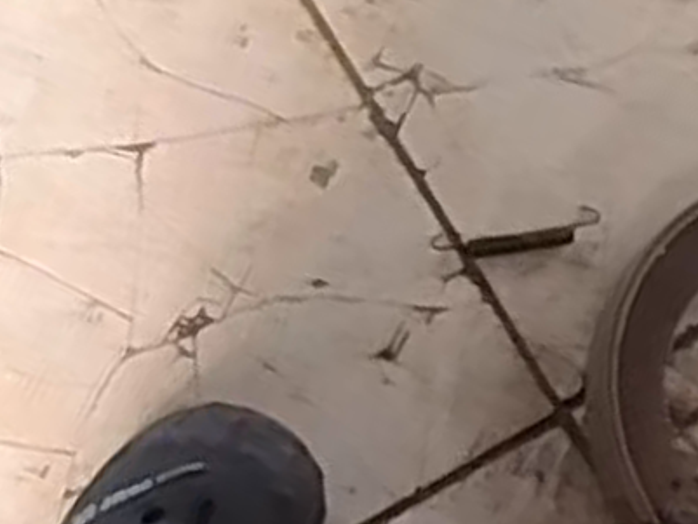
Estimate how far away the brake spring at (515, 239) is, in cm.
76.1
